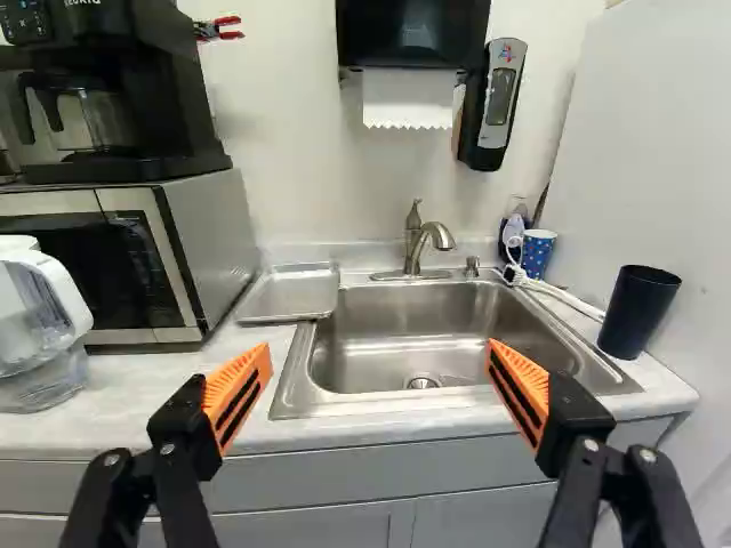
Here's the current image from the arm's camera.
Operator: Would you say the sink @ [424, 330] is behind the microwave @ [137, 258], depth-wise, from the camera's view? (Y/N)
Robot: Y
Operator: delta depth the point at [300, 73] vs the coffee maker @ [107, 90]?
Robot: about 0.209 m
Operator: depth of the counter @ [331, 433]
Robot: about 0.404 m
